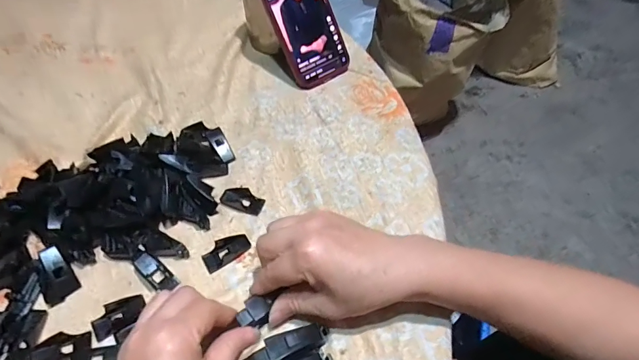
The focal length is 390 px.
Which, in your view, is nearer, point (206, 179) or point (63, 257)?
point (63, 257)

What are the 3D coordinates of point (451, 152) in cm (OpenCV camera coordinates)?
(43.6, -9.0, 128.4)

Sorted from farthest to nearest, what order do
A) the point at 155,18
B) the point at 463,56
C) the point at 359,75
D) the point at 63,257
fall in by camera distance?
the point at 463,56 → the point at 155,18 → the point at 359,75 → the point at 63,257

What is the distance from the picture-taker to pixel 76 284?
0.331 meters

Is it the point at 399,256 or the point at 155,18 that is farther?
the point at 155,18

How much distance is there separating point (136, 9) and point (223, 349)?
54.5 centimetres

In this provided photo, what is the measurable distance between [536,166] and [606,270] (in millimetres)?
349

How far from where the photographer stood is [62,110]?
456 millimetres

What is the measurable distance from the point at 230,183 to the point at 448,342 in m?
0.241

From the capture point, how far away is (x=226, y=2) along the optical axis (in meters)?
0.601

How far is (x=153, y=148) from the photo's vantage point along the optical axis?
383mm

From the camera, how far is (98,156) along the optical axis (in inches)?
14.92

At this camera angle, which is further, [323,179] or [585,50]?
[585,50]

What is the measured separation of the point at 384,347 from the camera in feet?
0.963

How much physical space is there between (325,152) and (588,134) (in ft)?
4.101

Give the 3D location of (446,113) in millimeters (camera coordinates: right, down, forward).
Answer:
(450, -236, 1379)

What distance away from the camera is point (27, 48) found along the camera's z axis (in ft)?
1.778

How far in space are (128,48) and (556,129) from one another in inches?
51.05

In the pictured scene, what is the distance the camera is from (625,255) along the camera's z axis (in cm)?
109.9

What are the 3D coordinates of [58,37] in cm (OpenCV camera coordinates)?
(-37.4, -20.3, 55.7)

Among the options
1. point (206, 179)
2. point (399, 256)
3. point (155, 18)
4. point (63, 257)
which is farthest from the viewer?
point (155, 18)

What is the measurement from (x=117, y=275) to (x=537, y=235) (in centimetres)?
116.6

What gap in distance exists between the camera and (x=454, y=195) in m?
1.207
